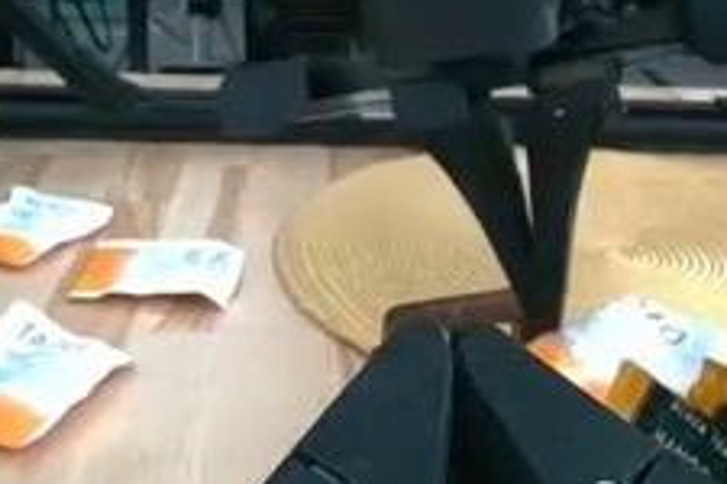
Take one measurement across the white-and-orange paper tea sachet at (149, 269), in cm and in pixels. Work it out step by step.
Physical span ≈ 8.0 cm
Edges: (84, 265), (242, 275)
Apparent span = √((242 - 84)² + (275 - 265)²) = 158 px
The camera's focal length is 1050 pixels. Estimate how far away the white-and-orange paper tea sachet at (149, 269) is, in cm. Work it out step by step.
Distance = focal length · physical span / apparent span = 1050 · 8.0 / 158 = 53.2 cm
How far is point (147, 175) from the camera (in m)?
0.654
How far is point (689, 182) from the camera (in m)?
0.685
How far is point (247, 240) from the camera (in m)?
0.571
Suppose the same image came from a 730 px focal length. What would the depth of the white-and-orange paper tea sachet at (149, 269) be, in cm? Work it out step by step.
Distance = focal length · physical span / apparent span = 730 · 8.0 / 158 = 37.0 cm
